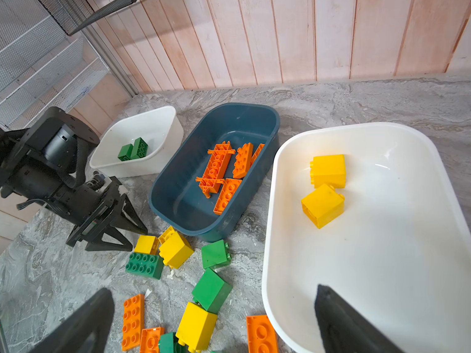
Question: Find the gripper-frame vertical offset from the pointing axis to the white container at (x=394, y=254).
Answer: down: 8.6 centimeters

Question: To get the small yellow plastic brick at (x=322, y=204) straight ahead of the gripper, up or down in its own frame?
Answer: down

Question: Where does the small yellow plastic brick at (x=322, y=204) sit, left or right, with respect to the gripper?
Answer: right

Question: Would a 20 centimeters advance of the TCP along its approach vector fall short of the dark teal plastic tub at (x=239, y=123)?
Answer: yep

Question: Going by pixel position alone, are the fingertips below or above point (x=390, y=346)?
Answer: above

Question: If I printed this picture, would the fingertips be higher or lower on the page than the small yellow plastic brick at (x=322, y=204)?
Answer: lower

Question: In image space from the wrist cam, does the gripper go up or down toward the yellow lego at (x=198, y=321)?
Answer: down

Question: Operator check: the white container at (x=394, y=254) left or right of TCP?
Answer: right

